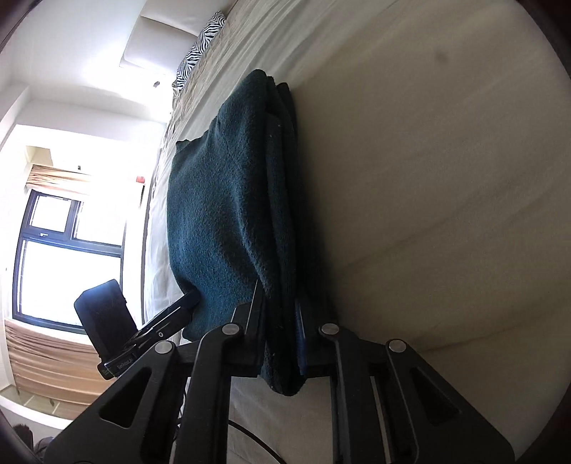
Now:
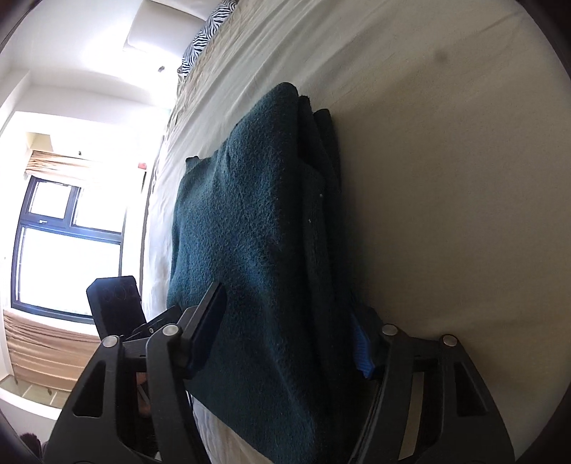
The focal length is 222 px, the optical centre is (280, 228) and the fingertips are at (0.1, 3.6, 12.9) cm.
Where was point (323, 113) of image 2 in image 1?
[283, 86]
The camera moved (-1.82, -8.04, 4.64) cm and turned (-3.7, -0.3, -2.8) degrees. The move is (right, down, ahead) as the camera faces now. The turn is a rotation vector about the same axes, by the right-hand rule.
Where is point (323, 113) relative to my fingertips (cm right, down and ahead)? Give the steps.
In image 1: (283, 86)
Lens distortion: too large to triangulate
Estimated depth ≈ 15.0 cm
Right of the camera ≈ 3.2 cm
Down from the camera ≈ -8.7 cm
Offset = (right, down, depth) − fingertips = (3.2, -8.7, 15.0) − (0.1, 3.6, 12.9) = (3.1, -12.3, 2.1) cm
Is that point where the fingertips would close? no
